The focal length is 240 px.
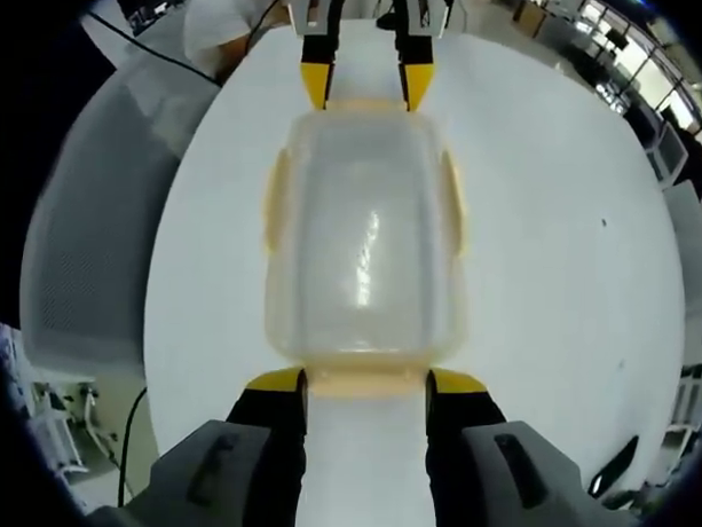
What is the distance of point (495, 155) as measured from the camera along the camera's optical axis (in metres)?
0.218

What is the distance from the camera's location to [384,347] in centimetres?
16.5

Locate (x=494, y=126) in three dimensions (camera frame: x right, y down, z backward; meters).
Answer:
(0.177, -0.173, -0.230)

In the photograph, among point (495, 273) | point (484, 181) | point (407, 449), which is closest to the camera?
point (407, 449)

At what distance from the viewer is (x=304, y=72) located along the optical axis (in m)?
0.131

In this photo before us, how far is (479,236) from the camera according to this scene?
0.641ft

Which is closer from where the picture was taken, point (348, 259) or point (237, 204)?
point (348, 259)

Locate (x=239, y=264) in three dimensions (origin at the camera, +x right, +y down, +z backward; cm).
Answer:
(-9.8, 0.0, -19.9)

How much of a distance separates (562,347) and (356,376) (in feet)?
0.713

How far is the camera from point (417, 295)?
176 mm

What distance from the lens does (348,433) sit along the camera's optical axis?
161 mm

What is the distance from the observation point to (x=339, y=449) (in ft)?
0.515

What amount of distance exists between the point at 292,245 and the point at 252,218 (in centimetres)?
5.5

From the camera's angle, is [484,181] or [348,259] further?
[484,181]

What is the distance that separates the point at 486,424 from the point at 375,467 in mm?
158

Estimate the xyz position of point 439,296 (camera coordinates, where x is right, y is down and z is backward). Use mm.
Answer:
(70, 26, -184)

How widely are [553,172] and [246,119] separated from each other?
39.6cm

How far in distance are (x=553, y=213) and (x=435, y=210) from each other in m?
0.155

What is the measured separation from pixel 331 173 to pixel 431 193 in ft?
0.299

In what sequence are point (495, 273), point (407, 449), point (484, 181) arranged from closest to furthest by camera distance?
point (407, 449) → point (495, 273) → point (484, 181)

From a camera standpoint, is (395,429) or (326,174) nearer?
(395,429)

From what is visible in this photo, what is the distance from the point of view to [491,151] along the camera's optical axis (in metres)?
0.219

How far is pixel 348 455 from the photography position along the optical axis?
15.5 centimetres
